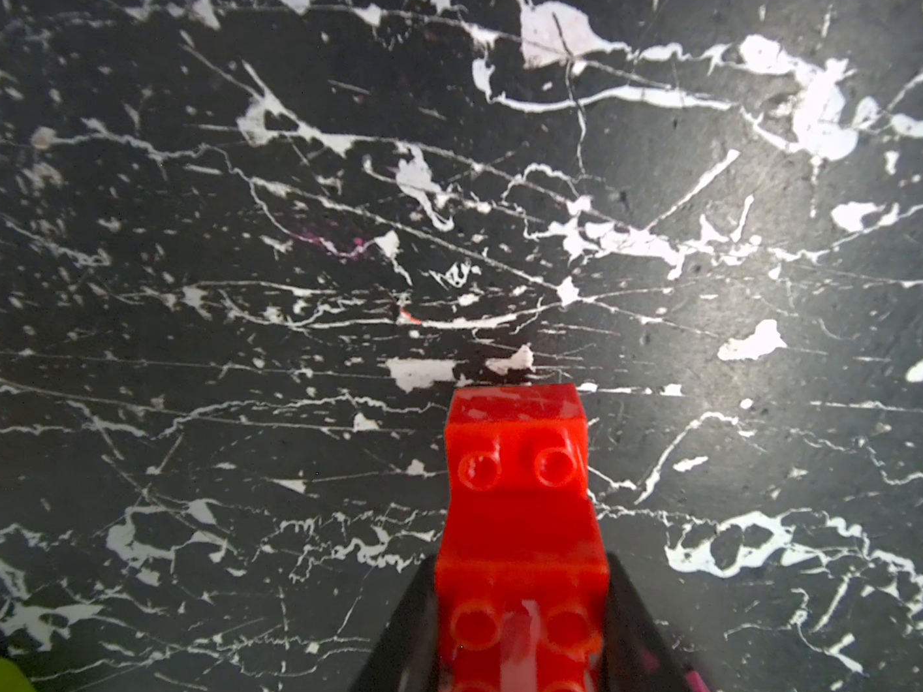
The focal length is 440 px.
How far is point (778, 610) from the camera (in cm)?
15.9
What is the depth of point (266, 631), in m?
0.158
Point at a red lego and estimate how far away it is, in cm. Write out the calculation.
Pixel: (520, 564)
Opposite edges: (439, 553), (604, 553)
Apparent span = 604 - 439 = 165 px
Real span ≈ 2.8 cm
Distance = focal length * real span / apparent span = 440 * 2.8 / 165 = 7.5 cm
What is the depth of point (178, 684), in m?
0.165
